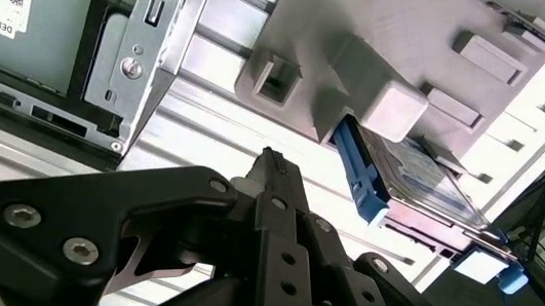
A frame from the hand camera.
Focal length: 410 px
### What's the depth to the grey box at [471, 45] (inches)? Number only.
12.3

